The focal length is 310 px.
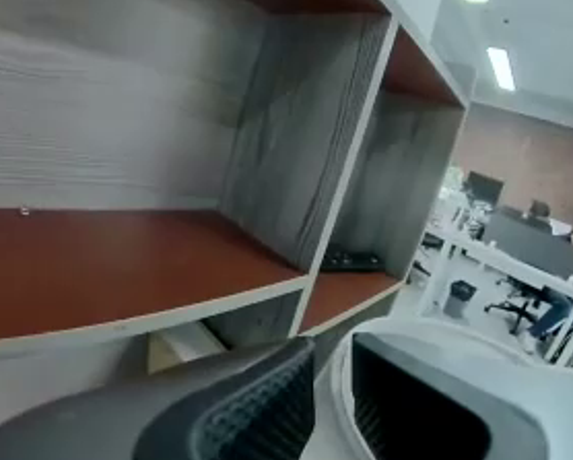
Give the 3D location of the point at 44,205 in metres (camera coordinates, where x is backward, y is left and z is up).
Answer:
(-0.210, 0.185, 0.014)

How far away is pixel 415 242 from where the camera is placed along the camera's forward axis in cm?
44.2

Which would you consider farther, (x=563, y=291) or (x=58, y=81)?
(x=563, y=291)

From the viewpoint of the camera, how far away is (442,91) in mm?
334

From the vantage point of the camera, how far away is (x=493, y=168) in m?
3.92

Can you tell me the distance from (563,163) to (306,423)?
199.28 inches

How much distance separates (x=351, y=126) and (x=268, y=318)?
179 millimetres

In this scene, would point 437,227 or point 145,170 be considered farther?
point 437,227

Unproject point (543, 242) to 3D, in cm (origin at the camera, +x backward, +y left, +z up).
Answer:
(-180.8, -182.5, -14.0)

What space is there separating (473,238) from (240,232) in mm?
2435

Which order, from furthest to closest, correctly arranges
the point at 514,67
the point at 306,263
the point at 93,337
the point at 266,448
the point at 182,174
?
the point at 514,67 > the point at 182,174 > the point at 306,263 > the point at 93,337 > the point at 266,448

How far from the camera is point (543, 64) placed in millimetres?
2599

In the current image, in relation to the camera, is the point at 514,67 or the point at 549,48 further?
the point at 514,67

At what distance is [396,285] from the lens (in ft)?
1.44

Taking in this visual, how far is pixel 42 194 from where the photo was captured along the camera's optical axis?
20.7 centimetres

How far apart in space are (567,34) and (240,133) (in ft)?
11.62

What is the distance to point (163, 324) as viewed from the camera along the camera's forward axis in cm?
16.2

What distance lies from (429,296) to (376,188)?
2456mm

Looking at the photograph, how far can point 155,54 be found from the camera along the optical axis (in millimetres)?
215

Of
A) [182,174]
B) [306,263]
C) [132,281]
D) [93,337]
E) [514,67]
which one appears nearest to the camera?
[93,337]

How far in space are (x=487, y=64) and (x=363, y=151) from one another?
164.02 inches

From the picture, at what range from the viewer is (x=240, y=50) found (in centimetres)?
26.1

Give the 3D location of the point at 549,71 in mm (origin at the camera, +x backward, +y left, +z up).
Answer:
(-2652, -3144, 1852)
